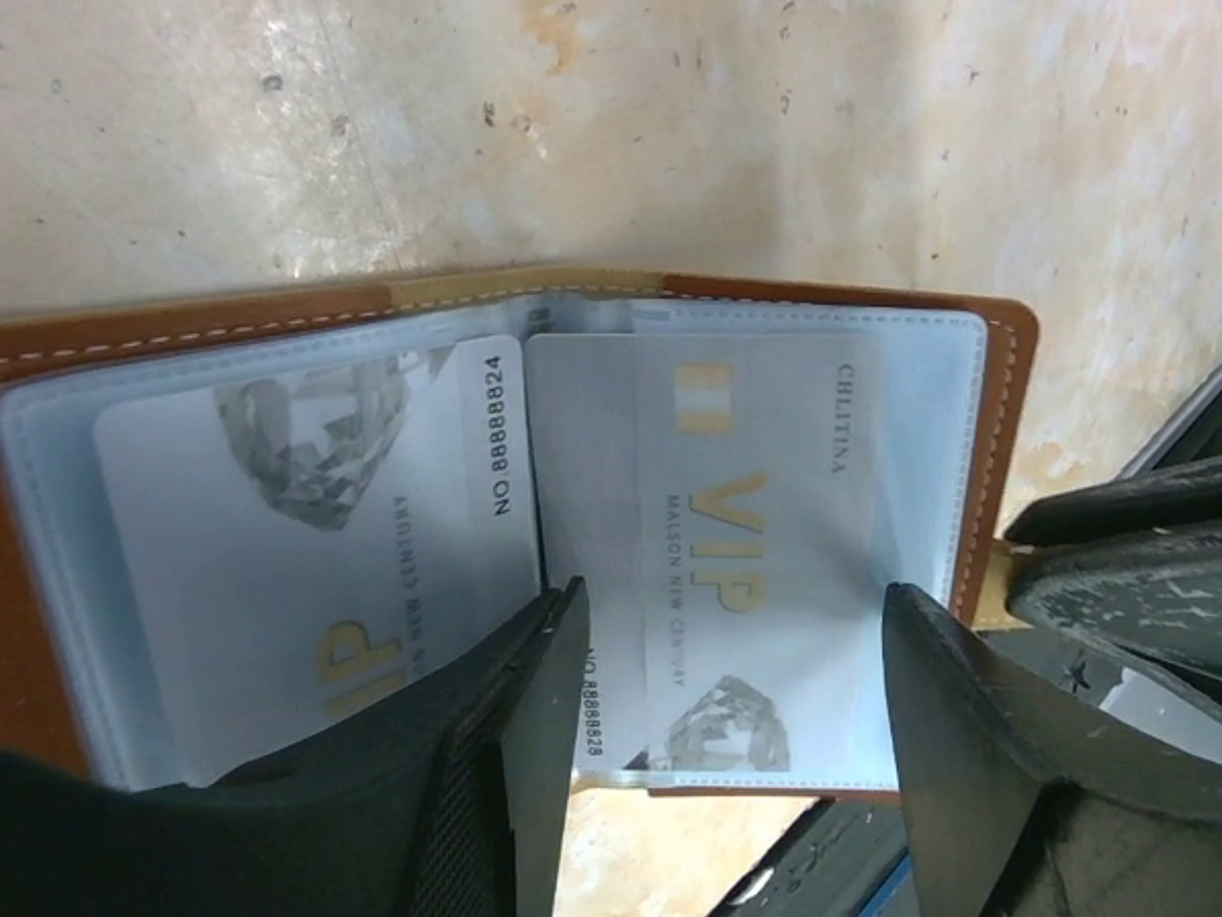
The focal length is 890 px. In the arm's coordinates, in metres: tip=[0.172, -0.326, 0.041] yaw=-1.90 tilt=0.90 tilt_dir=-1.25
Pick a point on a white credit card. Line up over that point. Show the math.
White credit card: at (324, 506)
Where the gripper would land: (733, 606)
Gap right in the image: about -0.057 m
Gap up in the image: about 0.029 m
Image right, in the arm's axes = (cos(yaw), sin(yaw)) = (cos(-1.90), sin(-1.90)) = (-0.323, -0.946)
Image up, in the arm's axes = (-sin(yaw), cos(yaw)) = (0.946, -0.323)
Move = gap right * image right + gap up * image up = -0.057 * (-0.323, -0.946) + 0.029 * (0.946, -0.323) = (0.046, 0.045) m
New position = tip + move = (0.172, -0.326) + (0.046, 0.045) = (0.218, -0.281) m
Distance to move = sqrt(0.046^2 + 0.045^2) = 0.064 m
Lined up already (within 0.02 m)? 0.064 >= 0.02, so no
